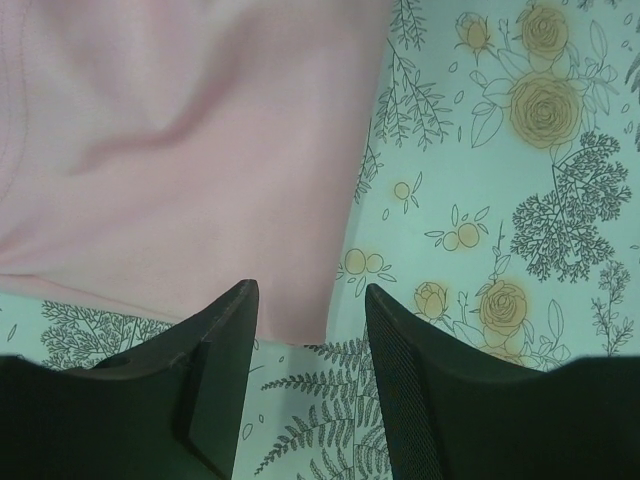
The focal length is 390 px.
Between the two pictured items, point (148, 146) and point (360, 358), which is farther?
point (360, 358)

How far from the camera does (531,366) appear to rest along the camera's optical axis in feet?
0.68

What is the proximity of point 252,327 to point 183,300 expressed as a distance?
0.06 meters

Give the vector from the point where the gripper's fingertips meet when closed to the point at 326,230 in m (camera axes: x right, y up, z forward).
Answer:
(0.008, 0.024, 0.045)

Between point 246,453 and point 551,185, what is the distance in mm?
209

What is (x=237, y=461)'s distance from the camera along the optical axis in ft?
0.63

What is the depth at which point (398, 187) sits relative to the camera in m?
0.20

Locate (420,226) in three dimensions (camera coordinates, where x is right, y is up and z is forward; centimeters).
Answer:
(5.5, 0.9, 20.0)

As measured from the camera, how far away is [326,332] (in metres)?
0.20

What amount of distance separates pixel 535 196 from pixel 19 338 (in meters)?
0.27

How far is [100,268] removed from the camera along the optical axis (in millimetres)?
182

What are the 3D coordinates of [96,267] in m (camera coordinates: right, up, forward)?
(-0.101, -0.011, 0.182)

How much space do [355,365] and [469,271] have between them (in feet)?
0.25

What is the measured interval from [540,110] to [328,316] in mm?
155

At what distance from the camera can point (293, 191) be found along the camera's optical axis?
0.614ft

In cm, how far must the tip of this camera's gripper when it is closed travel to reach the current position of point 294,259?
4.5

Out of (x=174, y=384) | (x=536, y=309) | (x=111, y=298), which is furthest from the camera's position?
(x=536, y=309)

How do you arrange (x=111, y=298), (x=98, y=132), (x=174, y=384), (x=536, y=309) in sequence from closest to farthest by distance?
(x=174, y=384) < (x=98, y=132) < (x=111, y=298) < (x=536, y=309)

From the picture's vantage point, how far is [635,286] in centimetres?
21.1

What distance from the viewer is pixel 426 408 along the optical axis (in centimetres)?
6.8

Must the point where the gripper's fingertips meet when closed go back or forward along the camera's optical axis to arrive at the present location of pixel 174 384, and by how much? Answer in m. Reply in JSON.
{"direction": "back", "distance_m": 0.085}

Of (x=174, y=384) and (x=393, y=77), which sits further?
(x=393, y=77)

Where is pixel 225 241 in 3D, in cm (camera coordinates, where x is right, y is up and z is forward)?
(-4.1, 0.1, 18.5)

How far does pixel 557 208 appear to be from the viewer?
8.12 inches

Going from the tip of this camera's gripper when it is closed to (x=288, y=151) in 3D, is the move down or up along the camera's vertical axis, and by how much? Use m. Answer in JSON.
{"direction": "up", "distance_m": 0.061}

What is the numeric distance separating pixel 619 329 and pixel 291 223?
0.613 feet

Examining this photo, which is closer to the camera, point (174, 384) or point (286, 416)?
point (174, 384)
